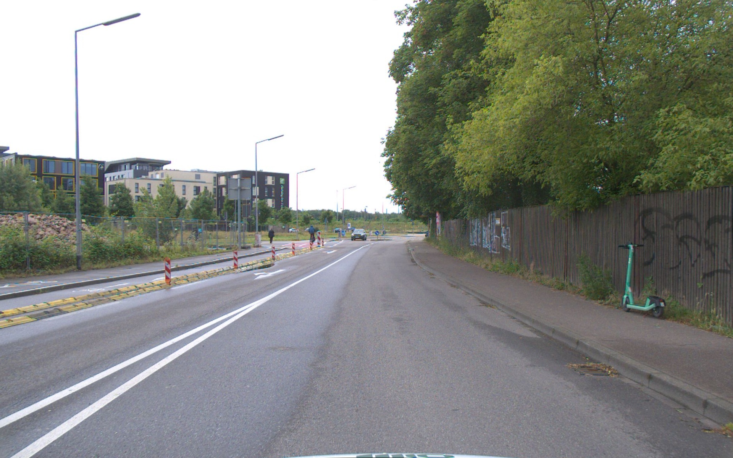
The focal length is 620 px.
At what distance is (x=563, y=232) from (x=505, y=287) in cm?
224

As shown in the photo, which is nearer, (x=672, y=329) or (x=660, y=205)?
(x=672, y=329)

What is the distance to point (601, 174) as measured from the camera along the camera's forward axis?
13.4m

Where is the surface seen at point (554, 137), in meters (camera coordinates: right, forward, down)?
(3.41, 11.51, -1.56)

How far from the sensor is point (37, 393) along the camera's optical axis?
223 inches

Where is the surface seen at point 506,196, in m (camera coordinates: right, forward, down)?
(6.09, 28.11, -1.25)

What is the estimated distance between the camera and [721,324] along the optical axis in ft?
29.0

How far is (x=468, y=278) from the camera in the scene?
61.4 ft

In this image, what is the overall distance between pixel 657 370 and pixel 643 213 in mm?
5784

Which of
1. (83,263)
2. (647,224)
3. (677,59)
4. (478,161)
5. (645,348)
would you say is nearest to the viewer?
(645,348)

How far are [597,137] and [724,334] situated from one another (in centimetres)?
406

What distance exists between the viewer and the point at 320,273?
23.1 metres

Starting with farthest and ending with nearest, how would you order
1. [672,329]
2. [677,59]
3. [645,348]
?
[677,59], [672,329], [645,348]

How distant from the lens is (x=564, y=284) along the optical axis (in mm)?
14950

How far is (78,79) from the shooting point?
22.4 metres

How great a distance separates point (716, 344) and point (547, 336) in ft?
7.95

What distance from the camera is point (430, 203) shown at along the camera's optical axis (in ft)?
106

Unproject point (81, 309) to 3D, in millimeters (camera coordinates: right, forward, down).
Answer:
(-5710, 12112, 1581)

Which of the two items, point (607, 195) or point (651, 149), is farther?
point (607, 195)

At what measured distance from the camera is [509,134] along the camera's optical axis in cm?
1091

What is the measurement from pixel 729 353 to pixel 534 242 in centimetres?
1147

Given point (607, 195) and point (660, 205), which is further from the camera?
point (607, 195)

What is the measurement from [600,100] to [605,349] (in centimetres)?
644
